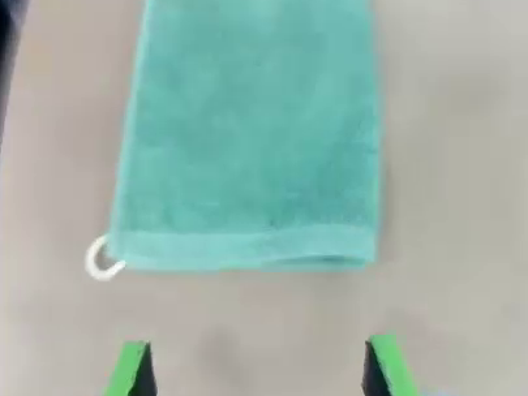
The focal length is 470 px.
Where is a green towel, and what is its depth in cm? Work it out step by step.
Location: (250, 162)
Endpoints: (132, 88), (376, 88)
Apparent span = 376 − 132 = 244 px
Actual span ≈ 17.8 cm
Depth = focal length × actual span ÷ apparent span = 470 × 17.8 ÷ 244 = 34.3 cm
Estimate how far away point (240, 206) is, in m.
0.31
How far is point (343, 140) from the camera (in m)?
0.31
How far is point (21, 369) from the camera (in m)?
0.30
